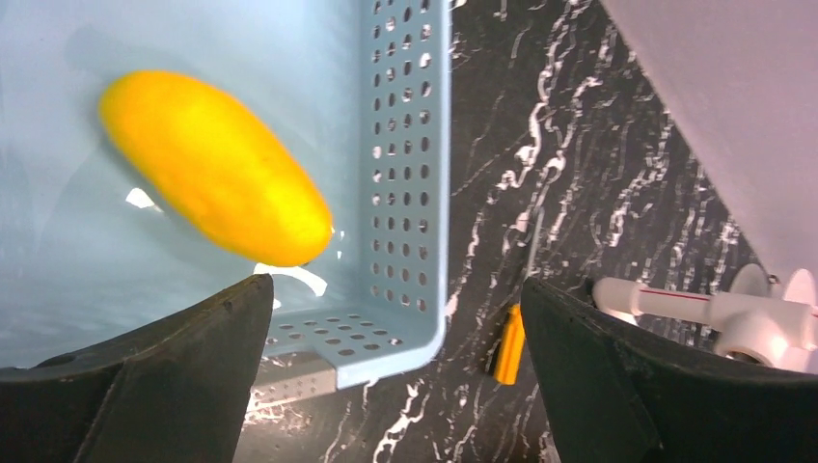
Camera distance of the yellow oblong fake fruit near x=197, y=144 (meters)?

Around 0.186 m.

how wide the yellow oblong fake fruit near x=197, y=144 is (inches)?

It's about 2.3 in across.

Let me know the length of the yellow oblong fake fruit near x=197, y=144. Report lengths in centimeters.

Estimated 11.8 cm.

